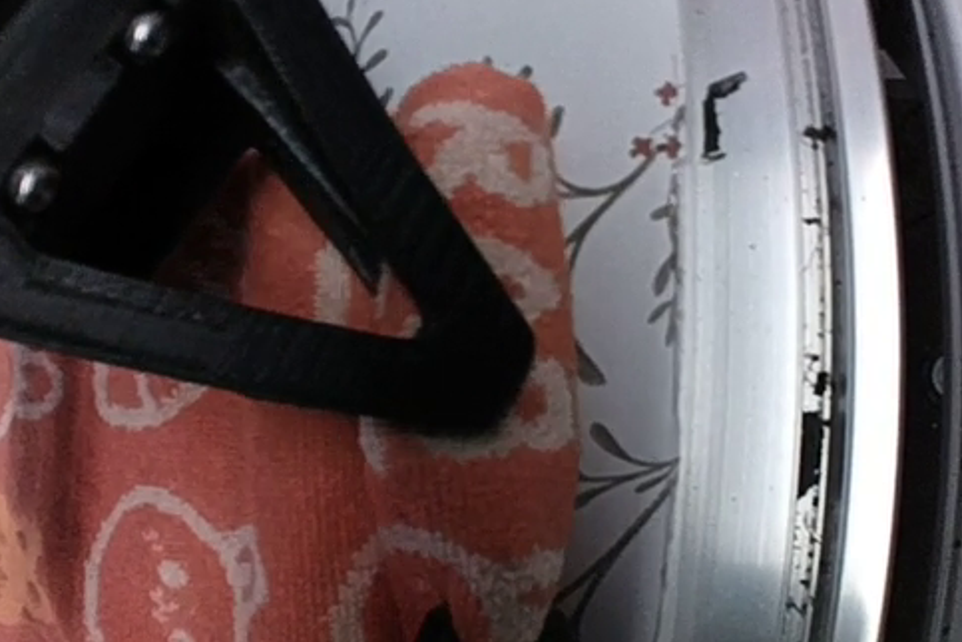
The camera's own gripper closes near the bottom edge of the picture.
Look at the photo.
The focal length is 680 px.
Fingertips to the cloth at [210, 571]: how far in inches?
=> 2.3
